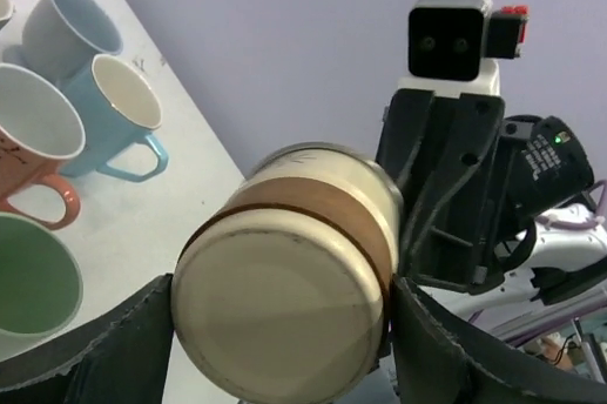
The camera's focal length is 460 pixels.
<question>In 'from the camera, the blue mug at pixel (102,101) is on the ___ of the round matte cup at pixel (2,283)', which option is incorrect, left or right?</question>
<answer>Left</answer>
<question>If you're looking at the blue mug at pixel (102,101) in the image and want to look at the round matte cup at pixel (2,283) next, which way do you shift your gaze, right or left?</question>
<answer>Left</answer>
